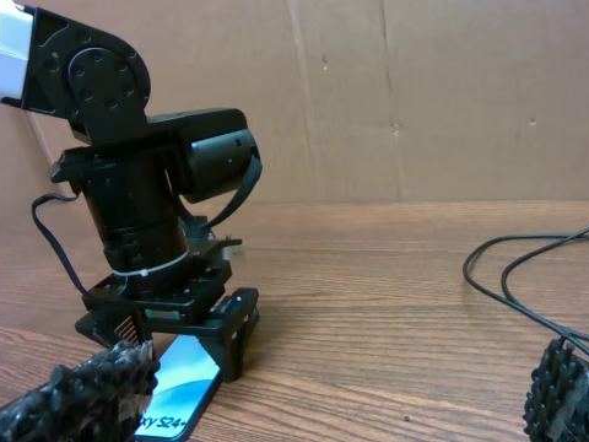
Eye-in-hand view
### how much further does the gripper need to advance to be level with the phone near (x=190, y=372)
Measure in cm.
19.6 centimeters

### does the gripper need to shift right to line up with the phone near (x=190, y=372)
no

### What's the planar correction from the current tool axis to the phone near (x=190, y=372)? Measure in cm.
left by 14.2 centimeters, down by 20.4 centimeters

